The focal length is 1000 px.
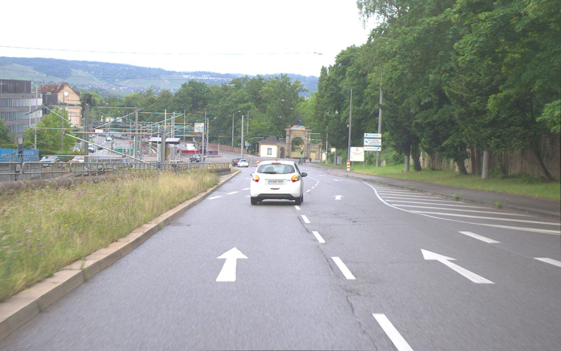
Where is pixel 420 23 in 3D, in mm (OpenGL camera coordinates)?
(9485, 9862, -67130)

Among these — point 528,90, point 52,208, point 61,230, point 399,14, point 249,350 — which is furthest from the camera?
point 399,14

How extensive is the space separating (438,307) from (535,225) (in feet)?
46.5

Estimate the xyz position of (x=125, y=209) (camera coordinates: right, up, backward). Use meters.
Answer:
(-2.98, -0.72, -19.52)

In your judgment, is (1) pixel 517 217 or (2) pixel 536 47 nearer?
(1) pixel 517 217

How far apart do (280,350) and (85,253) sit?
583 cm

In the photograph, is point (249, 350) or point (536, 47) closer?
point (249, 350)

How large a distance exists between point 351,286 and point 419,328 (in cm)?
292

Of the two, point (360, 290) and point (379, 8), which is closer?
point (360, 290)

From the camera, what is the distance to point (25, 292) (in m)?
9.88

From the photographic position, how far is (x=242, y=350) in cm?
783

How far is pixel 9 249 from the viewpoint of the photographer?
37.0ft

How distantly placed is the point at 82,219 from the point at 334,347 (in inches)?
349

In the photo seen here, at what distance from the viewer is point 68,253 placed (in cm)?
1256

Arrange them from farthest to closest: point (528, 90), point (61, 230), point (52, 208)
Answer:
point (528, 90) > point (52, 208) > point (61, 230)

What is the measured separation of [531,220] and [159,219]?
9625mm

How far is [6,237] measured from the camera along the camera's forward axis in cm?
1164

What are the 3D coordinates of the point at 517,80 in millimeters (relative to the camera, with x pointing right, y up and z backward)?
(9564, 3627, -40027)

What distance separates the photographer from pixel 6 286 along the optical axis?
30.1ft

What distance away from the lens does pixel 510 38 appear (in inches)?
1633

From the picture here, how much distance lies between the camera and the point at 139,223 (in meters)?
19.3

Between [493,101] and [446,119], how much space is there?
1689 cm

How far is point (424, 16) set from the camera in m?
62.4
